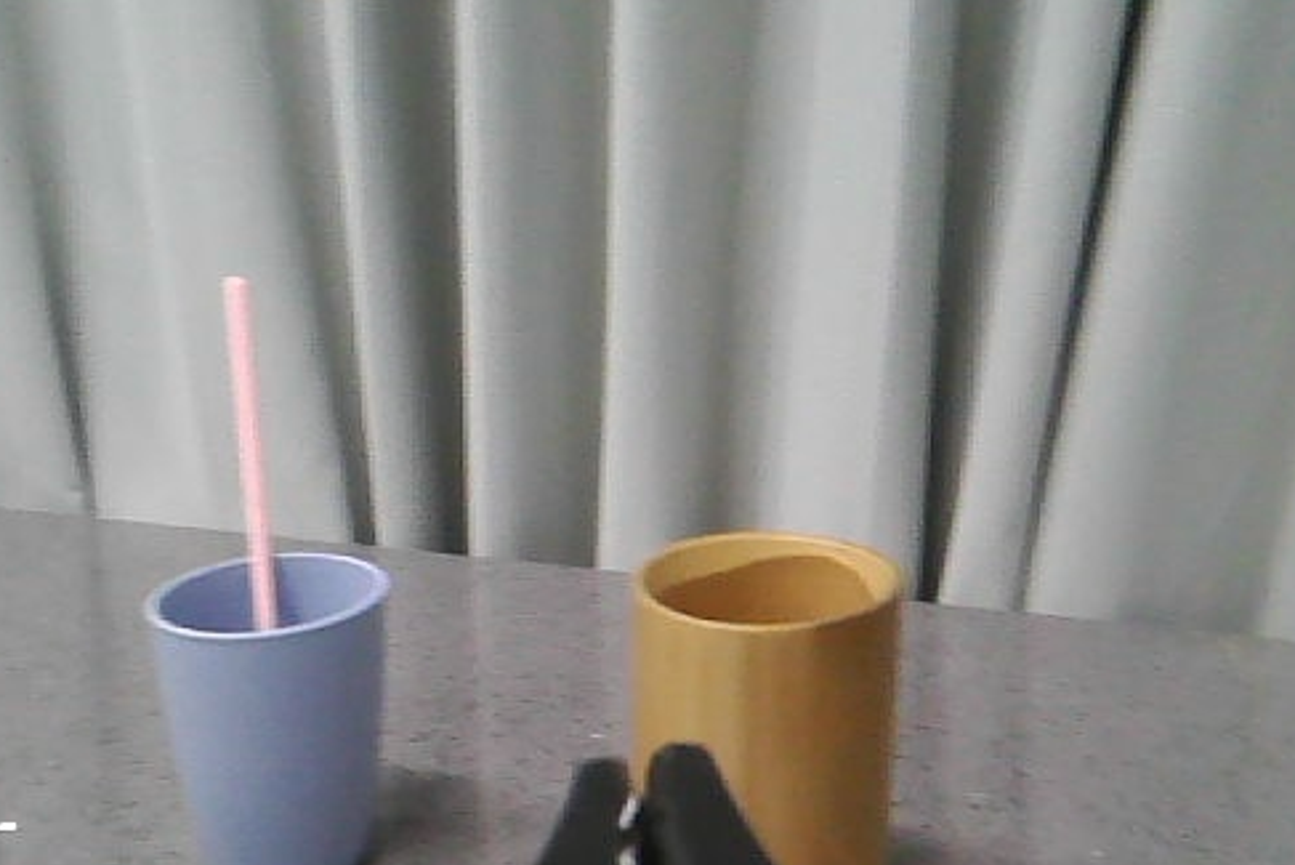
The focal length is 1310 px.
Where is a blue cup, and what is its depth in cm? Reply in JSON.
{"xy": [275, 711], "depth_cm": 41.9}
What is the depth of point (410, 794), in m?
0.521
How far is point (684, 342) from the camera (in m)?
0.731
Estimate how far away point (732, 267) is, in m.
0.731
